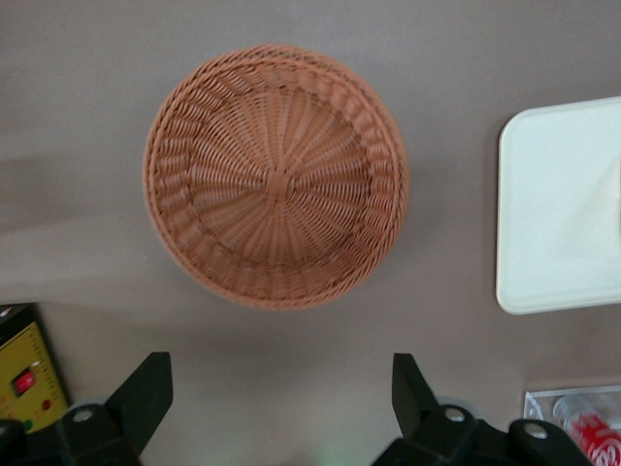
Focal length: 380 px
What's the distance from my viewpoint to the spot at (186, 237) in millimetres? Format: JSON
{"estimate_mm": 453}
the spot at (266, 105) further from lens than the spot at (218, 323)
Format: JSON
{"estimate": false}
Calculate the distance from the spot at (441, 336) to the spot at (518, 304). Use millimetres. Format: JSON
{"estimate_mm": 112}
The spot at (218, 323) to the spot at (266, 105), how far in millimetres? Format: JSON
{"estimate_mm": 305}
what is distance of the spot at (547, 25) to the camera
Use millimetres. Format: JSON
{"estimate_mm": 407}
